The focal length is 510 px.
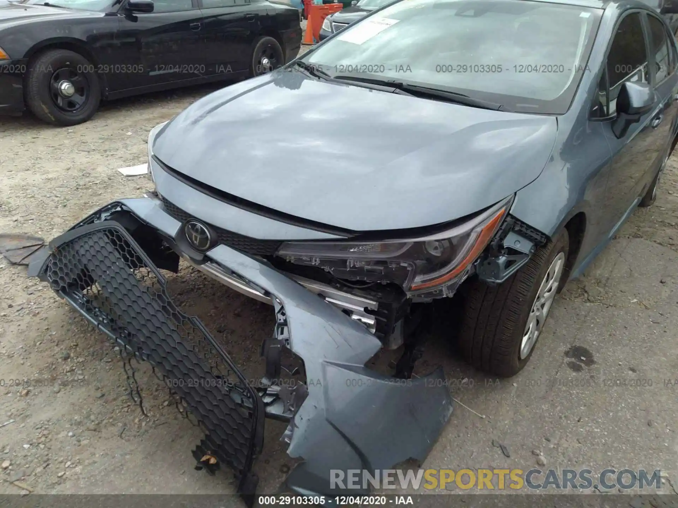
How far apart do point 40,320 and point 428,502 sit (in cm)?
211

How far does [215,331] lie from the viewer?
2.59 m

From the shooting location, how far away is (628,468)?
2.04 meters

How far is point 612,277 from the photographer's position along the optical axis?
331 cm

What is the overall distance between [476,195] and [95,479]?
5.69 ft

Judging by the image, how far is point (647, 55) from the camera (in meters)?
3.03

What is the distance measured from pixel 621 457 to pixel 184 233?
200cm

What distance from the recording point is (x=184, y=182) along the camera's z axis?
6.83ft

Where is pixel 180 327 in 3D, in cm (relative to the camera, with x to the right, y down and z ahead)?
(-59, 27, 188)

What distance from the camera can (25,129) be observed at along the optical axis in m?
5.25

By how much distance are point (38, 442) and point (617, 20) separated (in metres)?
3.33

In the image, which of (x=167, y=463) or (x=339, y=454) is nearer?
(x=339, y=454)

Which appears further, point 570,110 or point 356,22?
point 356,22

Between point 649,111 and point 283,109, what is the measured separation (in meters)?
1.90

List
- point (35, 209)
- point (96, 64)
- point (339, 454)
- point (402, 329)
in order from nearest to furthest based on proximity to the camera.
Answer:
point (339, 454), point (402, 329), point (35, 209), point (96, 64)

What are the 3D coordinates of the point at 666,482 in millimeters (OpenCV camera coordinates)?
(1287, 897, 1992)

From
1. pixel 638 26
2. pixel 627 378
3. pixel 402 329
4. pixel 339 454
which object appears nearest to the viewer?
pixel 339 454

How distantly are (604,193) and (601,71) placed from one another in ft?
1.89

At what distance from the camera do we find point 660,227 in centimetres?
399

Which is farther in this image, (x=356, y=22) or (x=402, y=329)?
(x=356, y=22)

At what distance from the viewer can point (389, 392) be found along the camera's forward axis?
1736 mm

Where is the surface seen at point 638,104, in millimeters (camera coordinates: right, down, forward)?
(1376, -685, 2328)

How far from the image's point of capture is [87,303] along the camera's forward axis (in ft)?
7.34
